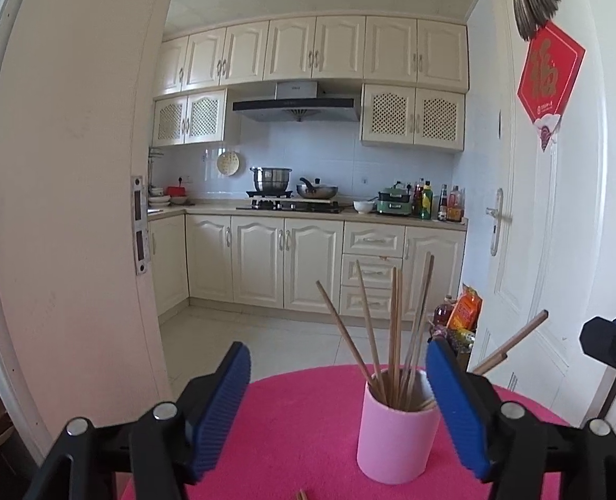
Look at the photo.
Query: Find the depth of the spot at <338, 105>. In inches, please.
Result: It's roughly 82.0 in from the lens.
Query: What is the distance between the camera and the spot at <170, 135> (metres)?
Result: Maybe 2.531 m.
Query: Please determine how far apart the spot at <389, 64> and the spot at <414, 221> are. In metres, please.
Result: Estimated: 1.139 m.
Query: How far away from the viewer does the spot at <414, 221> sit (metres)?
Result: Estimated at 2.016 m.
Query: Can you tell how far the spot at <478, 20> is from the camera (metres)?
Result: Close to 1.489 m.
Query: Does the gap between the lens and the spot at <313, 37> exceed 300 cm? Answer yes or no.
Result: no
